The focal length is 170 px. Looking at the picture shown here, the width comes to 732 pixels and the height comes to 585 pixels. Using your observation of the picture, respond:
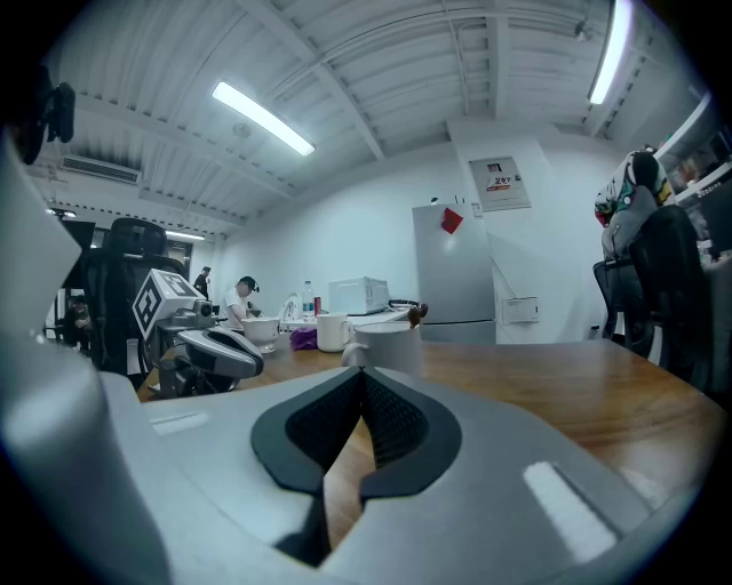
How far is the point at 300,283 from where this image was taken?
2504mm

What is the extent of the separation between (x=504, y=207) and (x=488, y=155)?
61.4 centimetres

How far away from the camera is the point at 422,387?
0.261ft

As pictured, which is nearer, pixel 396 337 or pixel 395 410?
pixel 395 410

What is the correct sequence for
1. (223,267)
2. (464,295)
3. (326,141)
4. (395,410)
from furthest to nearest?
(223,267), (326,141), (464,295), (395,410)

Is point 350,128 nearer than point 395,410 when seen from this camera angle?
No

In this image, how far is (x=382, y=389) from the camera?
3.34 inches

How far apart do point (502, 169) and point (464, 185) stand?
0.417 m

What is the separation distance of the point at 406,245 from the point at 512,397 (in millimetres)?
1769

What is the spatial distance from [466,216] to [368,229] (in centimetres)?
118.4

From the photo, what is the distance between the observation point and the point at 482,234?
40.71 inches

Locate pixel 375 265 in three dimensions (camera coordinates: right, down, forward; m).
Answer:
(0.110, -0.253, 1.949)

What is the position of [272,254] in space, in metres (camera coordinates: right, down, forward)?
(-1.692, -0.611, 2.885)

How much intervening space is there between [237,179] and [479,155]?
358.8 centimetres

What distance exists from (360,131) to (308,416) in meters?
2.403

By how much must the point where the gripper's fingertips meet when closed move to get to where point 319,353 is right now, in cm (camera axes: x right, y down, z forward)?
(-10.9, 11.2, 30.1)

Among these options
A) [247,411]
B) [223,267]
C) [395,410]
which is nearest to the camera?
[247,411]

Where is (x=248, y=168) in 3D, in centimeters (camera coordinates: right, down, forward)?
(-177.7, -181.1, 200.6)

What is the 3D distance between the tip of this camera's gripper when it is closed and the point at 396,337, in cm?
7.3

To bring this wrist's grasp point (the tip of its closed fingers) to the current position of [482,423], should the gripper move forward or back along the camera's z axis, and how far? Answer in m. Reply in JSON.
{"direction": "back", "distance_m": 0.059}

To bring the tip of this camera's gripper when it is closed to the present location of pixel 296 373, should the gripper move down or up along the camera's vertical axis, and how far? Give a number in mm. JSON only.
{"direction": "down", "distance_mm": 102}

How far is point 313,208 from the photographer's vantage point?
8.189 ft

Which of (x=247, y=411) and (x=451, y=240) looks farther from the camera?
(x=451, y=240)

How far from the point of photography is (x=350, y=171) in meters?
2.241

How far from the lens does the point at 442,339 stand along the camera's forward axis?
3.556ft

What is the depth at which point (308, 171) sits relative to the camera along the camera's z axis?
94.05 inches

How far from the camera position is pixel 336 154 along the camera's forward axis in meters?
2.090
